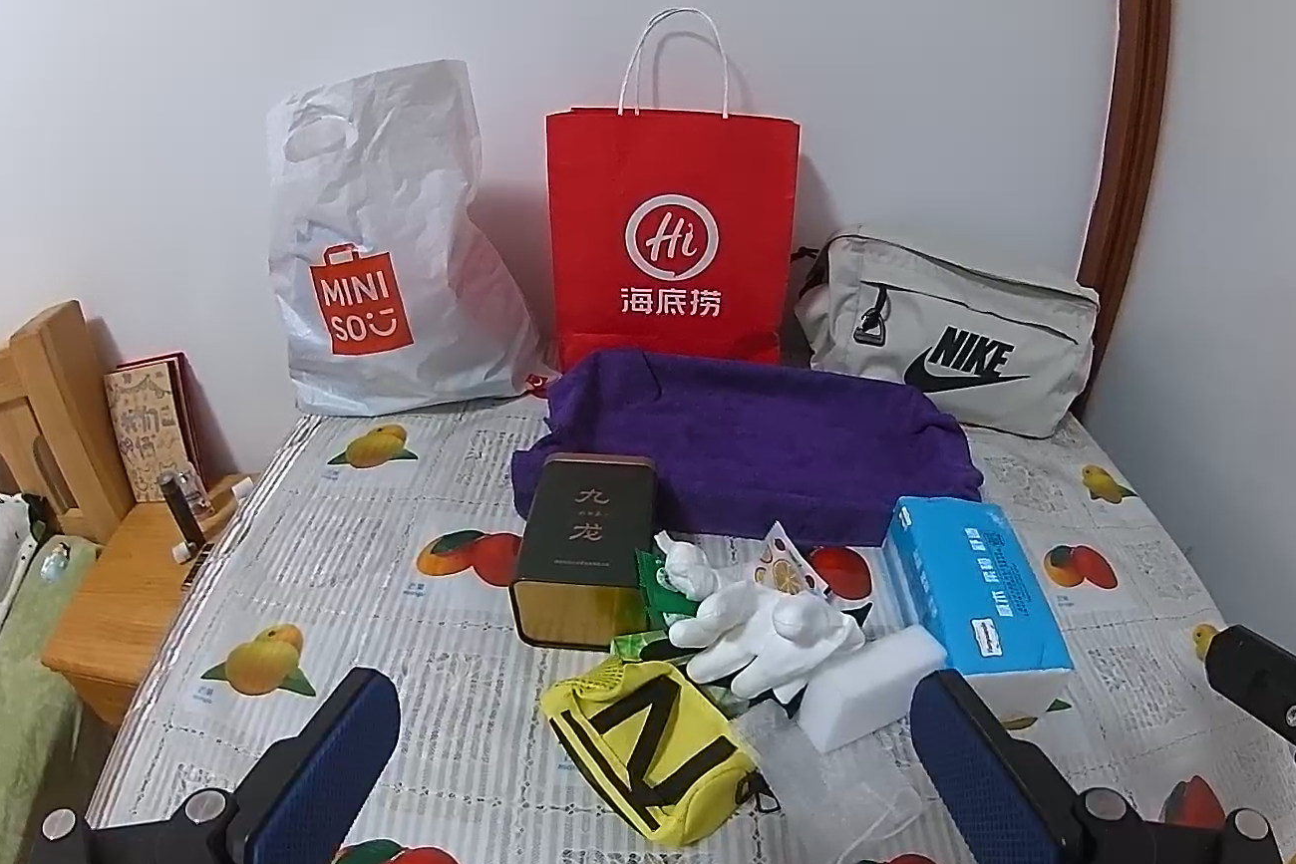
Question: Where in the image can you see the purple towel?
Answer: (748, 445)

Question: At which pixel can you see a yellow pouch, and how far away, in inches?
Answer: (658, 744), 11.6 in

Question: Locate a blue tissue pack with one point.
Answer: (977, 585)

